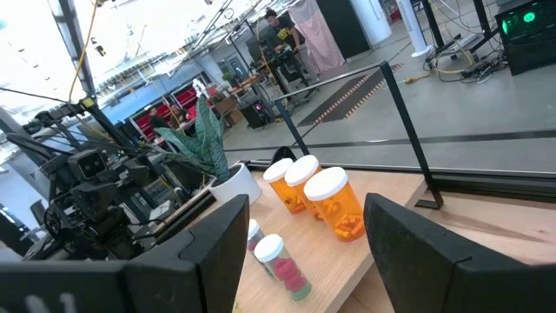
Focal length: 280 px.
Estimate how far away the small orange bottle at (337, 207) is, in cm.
29.1
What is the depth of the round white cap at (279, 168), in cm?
39.0
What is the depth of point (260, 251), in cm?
25.0
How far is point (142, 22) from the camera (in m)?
3.89
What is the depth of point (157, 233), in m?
0.72
